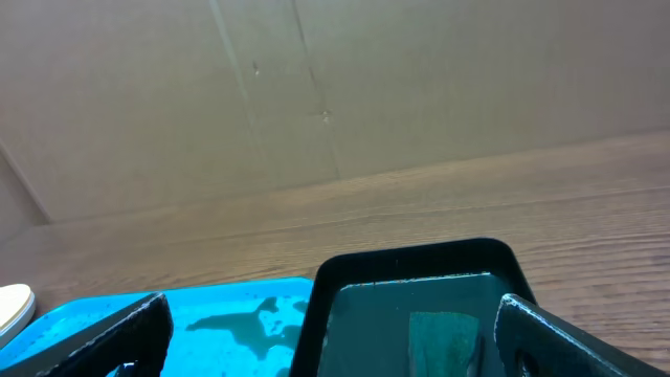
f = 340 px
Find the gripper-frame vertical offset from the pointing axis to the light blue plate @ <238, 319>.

21.7cm down

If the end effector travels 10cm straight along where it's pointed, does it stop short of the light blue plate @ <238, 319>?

yep

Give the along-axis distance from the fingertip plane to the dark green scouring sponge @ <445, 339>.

11.1cm

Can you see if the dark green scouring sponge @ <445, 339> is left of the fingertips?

nope

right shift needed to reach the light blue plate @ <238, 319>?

nope

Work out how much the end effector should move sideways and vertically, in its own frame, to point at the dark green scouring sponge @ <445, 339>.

8.4cm to the right, 13.8cm down

